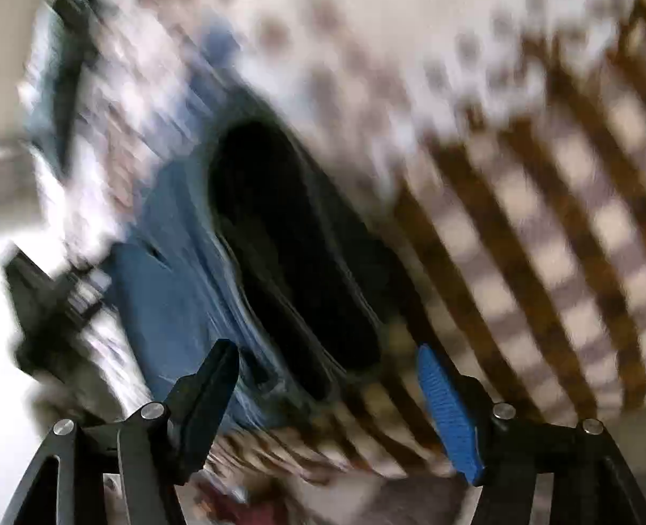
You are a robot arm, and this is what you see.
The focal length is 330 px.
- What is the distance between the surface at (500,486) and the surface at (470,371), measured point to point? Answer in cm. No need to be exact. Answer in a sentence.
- Measured point to point, the surface at (500,486) and the surface at (470,371) are 10 centimetres apart.
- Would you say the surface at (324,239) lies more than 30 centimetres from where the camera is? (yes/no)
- No.
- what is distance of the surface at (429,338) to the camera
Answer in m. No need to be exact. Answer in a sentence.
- In this image, the depth of the surface at (429,338) is roughly 0.15 metres.
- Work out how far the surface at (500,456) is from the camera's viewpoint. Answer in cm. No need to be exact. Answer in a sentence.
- The surface at (500,456) is at a depth of 5 centimetres.
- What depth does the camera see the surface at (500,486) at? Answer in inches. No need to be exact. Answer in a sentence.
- The surface at (500,486) appears at a camera distance of 2 inches.
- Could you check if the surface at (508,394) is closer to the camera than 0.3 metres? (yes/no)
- Yes.
